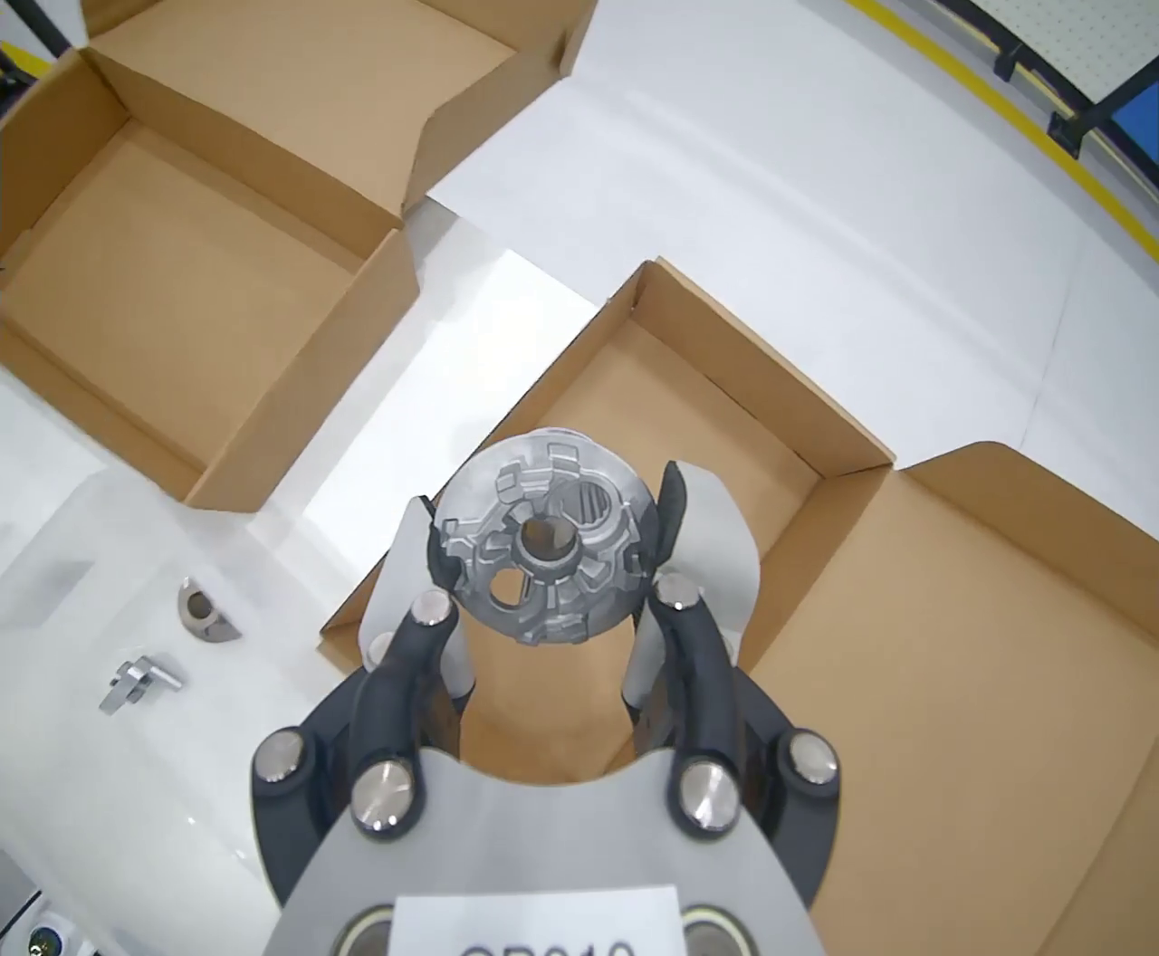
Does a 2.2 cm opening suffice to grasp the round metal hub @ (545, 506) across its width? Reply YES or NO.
NO
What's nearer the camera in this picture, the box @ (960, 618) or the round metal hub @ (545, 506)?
the round metal hub
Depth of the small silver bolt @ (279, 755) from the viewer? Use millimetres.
67 mm
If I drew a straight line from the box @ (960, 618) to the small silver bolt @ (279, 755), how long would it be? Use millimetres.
344 mm
